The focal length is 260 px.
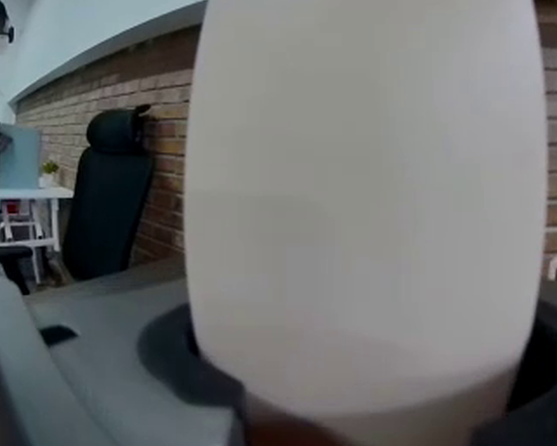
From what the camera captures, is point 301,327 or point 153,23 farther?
point 153,23

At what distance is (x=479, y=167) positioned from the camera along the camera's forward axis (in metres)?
0.033

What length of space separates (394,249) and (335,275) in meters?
0.011

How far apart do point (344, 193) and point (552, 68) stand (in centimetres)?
66.8

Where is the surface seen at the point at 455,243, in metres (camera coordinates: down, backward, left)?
(0.005, -0.037, -0.027)

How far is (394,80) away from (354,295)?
0.037 meters

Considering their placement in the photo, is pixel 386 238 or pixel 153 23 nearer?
pixel 386 238

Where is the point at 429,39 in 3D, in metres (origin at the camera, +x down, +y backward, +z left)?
(-0.030, -0.031, -0.024)

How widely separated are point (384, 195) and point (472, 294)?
0.023 m

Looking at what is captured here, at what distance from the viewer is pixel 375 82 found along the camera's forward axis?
36 mm

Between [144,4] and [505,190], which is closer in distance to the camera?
[505,190]

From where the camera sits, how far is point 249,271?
0.051m

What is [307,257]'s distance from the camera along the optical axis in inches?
1.83

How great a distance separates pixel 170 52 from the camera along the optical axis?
0.856m

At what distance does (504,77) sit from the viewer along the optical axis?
0.027 meters

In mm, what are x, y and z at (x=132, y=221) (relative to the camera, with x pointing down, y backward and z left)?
(13, -807, 430)

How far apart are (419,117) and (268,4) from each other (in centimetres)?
3.7

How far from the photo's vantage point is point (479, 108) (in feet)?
0.099

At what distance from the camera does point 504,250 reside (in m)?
0.034

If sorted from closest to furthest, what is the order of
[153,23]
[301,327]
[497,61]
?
[497,61]
[301,327]
[153,23]

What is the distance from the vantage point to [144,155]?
83.6 centimetres

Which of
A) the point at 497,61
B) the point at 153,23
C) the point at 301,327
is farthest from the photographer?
the point at 153,23
